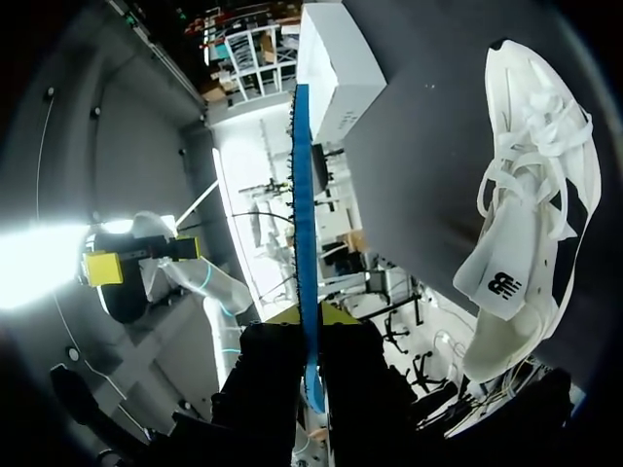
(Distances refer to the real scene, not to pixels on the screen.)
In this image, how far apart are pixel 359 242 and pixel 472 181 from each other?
267.6 centimetres

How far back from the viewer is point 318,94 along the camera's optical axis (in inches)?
16.75

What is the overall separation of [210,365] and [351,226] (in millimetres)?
3935

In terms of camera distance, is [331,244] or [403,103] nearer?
[403,103]

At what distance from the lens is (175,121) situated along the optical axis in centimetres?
348.7

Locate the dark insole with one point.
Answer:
(302, 194)

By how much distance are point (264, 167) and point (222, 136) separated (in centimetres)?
138.2

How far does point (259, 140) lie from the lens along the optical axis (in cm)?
435.2

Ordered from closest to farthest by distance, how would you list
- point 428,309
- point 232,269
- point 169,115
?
point 428,309, point 169,115, point 232,269

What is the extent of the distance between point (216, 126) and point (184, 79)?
5.306 feet

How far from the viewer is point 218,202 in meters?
4.459

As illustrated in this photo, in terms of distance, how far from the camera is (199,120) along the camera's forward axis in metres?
4.048

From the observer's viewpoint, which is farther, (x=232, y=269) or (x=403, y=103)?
(x=232, y=269)

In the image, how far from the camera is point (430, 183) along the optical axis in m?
0.295

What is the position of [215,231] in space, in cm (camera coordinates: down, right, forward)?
(3.2, -232.3, 453.3)

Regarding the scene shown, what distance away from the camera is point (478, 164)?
7.16 inches

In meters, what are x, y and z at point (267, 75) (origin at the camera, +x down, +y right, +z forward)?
(-3.393, -1.010, 3.520)

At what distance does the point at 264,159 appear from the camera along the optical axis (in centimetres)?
442.7
